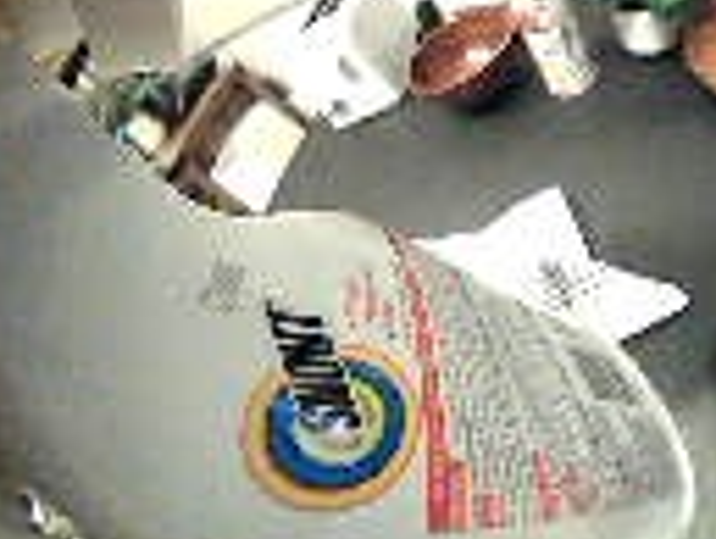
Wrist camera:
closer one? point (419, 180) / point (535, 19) point (535, 19)
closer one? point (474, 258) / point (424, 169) point (474, 258)
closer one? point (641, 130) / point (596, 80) point (641, 130)
